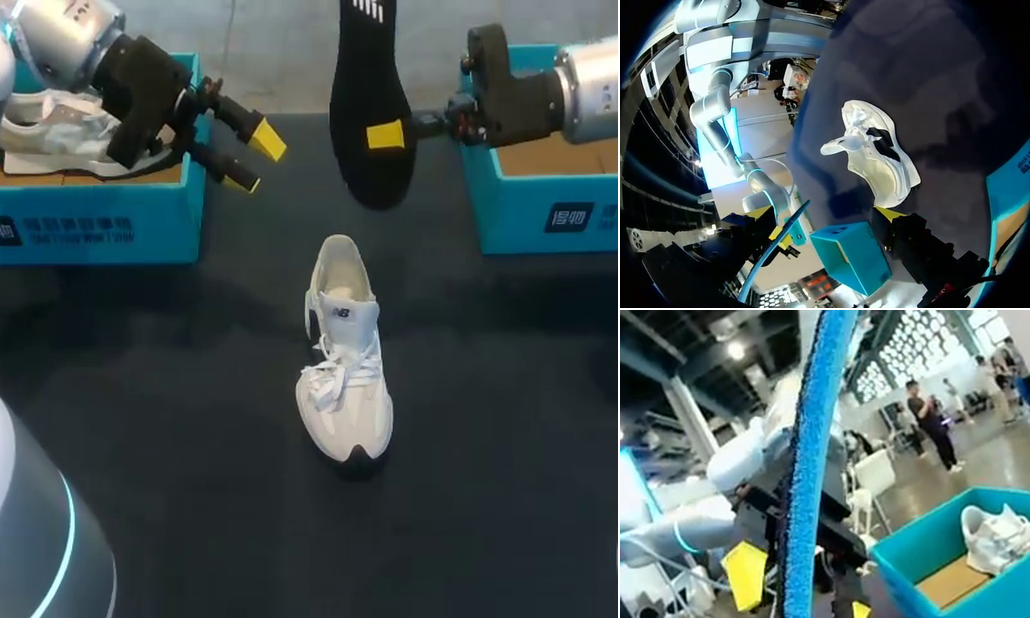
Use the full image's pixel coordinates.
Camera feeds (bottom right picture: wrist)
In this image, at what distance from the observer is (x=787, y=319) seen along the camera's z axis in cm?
657.2

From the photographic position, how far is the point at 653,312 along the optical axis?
4699 millimetres

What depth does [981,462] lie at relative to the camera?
449.9cm

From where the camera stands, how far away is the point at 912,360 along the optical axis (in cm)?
743.0

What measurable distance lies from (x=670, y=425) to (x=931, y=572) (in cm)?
728.2

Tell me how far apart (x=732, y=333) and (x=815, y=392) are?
23.333 feet

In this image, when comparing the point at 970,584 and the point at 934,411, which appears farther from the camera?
the point at 934,411

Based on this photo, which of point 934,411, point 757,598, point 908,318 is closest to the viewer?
point 757,598

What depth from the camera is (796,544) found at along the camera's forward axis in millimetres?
64

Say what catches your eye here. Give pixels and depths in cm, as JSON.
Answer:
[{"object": "insole", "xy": [818, 449], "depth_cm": 6.6}]

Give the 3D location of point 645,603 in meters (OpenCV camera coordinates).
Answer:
(-2.130, 1.563, 3.162)

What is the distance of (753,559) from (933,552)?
605mm

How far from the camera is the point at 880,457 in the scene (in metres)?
3.174

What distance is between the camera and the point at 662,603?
3.444 m

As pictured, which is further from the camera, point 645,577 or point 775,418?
point 645,577

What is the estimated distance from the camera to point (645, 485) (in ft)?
5.892

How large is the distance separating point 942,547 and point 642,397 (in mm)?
7182

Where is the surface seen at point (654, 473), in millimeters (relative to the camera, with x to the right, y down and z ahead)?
(-3662, 65, 6406)
